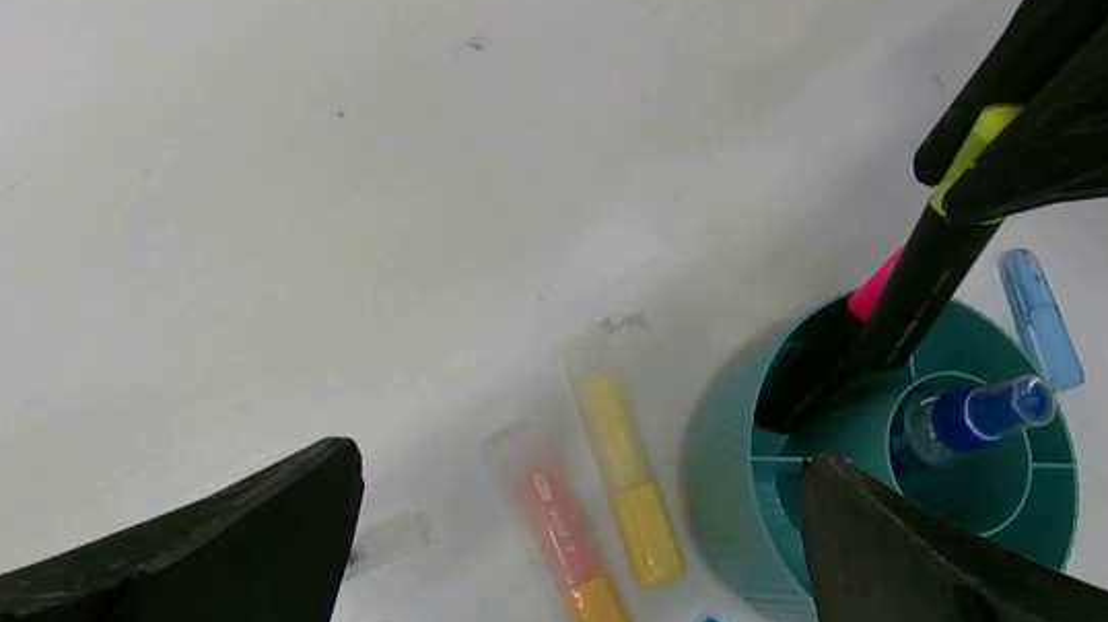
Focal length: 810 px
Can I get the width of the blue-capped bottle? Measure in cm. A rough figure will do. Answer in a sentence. That'd be about 2 cm.
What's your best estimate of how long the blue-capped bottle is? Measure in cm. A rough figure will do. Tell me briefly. Roughly 6 cm.
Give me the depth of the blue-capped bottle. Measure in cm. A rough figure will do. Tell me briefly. Roughly 29 cm.
